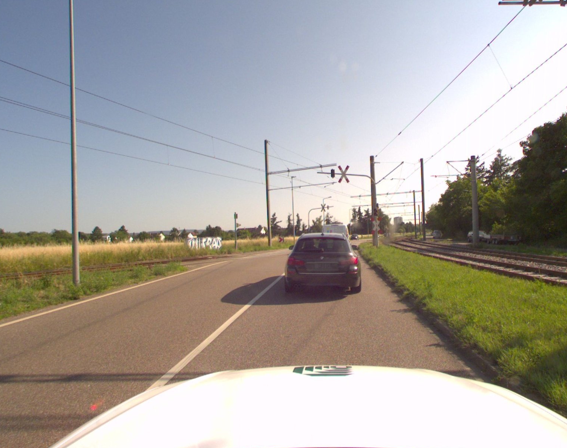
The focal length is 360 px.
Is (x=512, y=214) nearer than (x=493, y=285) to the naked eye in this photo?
No

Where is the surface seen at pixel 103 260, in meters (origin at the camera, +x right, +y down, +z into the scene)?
(-9.53, 1.94, 20.40)

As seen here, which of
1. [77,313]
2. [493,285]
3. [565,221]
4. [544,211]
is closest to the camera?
[493,285]

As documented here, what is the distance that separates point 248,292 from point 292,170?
87.8 feet

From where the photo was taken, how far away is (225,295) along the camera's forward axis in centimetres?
873

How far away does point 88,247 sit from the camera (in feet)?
64.7

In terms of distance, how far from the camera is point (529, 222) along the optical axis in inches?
1154

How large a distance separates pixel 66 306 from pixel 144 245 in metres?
17.7

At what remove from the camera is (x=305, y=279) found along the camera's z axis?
7.86 meters

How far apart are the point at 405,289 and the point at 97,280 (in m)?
7.72

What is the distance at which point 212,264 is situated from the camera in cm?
1675

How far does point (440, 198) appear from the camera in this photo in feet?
199

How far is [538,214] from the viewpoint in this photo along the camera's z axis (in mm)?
28545

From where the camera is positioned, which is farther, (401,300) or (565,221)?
(565,221)

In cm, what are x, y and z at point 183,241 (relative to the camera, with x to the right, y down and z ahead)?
(-699, 121, 2639)

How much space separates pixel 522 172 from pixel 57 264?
34843 mm

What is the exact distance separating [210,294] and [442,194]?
195 feet

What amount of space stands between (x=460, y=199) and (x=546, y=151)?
27.6 meters

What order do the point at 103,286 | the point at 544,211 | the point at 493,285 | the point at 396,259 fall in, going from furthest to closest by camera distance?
the point at 544,211 → the point at 396,259 → the point at 103,286 → the point at 493,285

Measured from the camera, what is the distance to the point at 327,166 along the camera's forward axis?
33.0 meters

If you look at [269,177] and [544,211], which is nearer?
[544,211]

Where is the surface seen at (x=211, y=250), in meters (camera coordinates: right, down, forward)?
(-5.51, 2.04, 29.05)

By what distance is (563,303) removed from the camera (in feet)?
15.4
